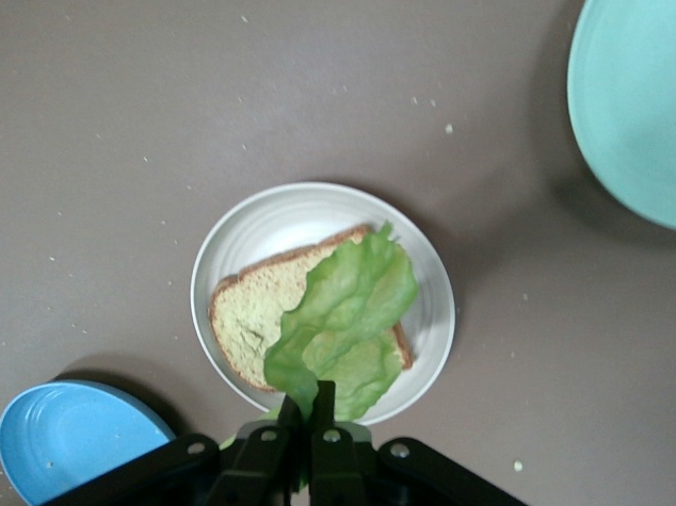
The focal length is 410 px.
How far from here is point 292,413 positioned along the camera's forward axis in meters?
0.13

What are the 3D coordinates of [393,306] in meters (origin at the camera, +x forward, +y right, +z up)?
(0.154, 0.021, -0.020)

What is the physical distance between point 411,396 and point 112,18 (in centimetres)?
35.1

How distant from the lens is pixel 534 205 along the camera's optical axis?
28.0 cm

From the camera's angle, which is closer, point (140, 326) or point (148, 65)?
point (148, 65)

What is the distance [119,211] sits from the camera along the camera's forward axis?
0.34m

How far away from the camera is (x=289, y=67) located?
28.1cm

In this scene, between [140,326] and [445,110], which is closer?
[445,110]

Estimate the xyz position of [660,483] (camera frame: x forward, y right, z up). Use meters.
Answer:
(0.328, 0.260, -0.186)

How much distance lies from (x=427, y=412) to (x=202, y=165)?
270mm

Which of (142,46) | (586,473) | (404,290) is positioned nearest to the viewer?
(404,290)

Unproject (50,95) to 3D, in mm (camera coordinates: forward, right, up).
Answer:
(315, -220, 121)

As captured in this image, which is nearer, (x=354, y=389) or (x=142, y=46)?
(x=354, y=389)

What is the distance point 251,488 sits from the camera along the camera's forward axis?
89mm

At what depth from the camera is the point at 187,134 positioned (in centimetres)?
30.7

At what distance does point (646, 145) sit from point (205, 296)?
0.32 metres

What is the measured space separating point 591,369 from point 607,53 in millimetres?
220

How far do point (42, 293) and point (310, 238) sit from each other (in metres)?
0.26

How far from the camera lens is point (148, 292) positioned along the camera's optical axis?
1.161ft

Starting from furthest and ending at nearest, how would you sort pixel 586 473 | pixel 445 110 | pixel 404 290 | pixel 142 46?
pixel 586 473 > pixel 142 46 > pixel 445 110 > pixel 404 290

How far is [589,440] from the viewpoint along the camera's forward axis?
1.075ft

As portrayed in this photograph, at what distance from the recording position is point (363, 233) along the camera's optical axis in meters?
0.29

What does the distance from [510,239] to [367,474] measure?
0.741 ft
